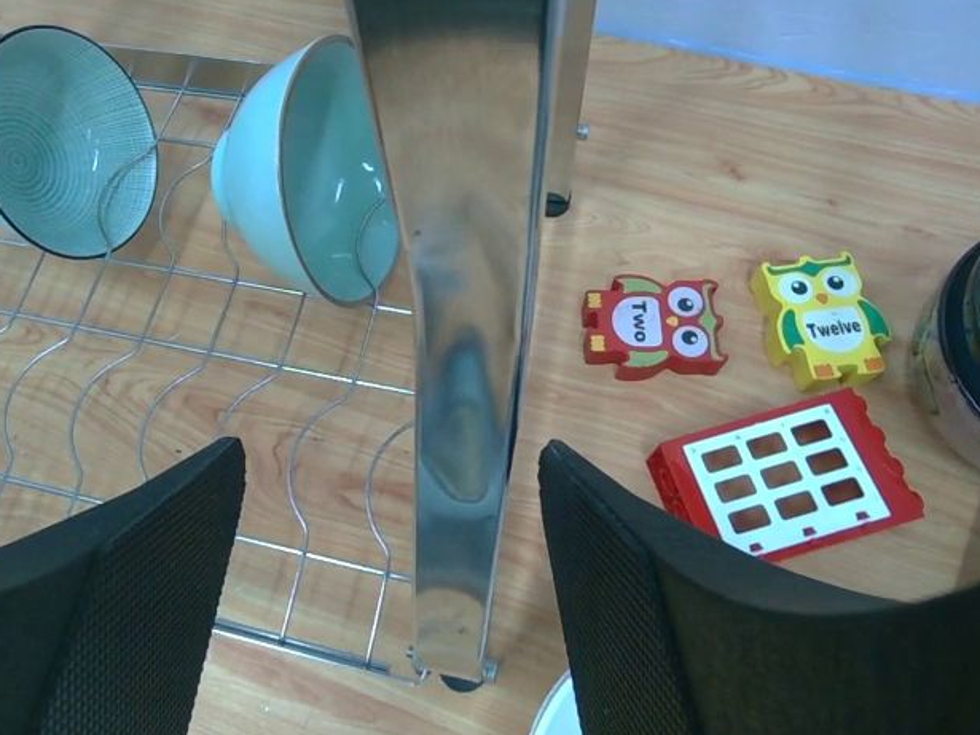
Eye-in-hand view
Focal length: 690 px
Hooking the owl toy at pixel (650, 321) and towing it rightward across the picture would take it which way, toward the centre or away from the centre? away from the centre
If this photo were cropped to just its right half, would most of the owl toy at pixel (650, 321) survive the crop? yes
